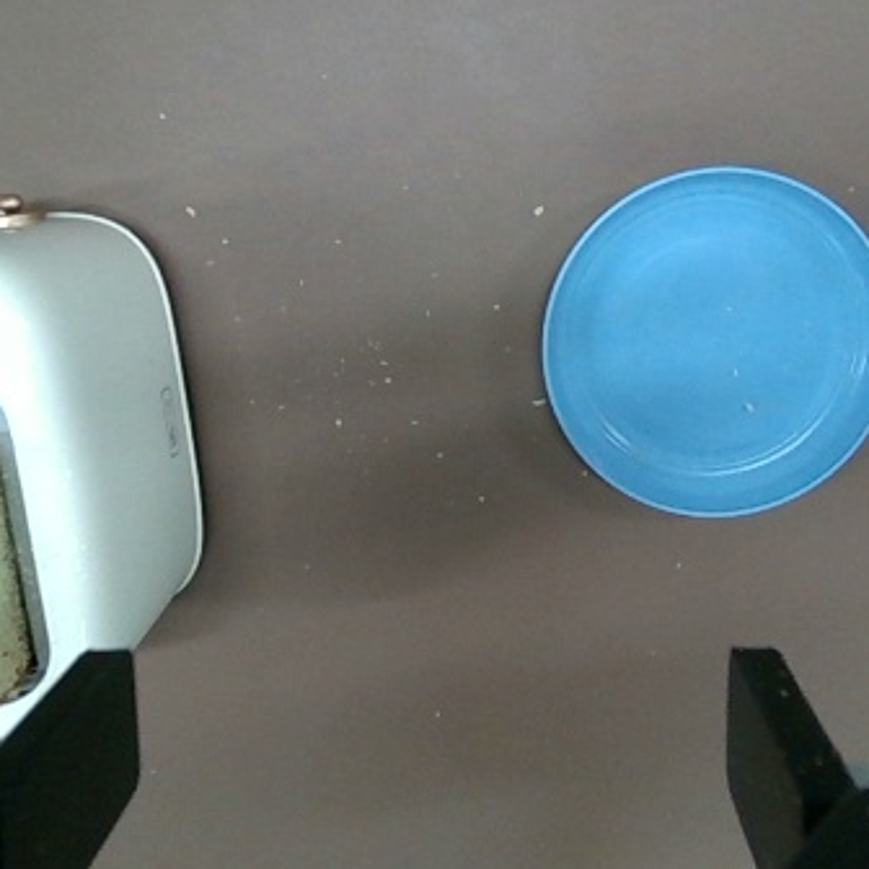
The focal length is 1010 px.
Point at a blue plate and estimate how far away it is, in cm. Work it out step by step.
Pixel: (725, 324)
Opposite edges: (720, 169), (720, 515)
Span in pixels = 515 - 169 = 346 px
Physical span ~ 19.8 cm
Depth = focal length * physical span / span in pixels = 1010 * 19.8 / 346 = 57.8 cm
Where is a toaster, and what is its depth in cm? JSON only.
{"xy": [29, 316], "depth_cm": 41.7}
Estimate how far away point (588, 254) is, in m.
0.56
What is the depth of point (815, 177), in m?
0.57
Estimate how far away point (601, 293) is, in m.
0.57
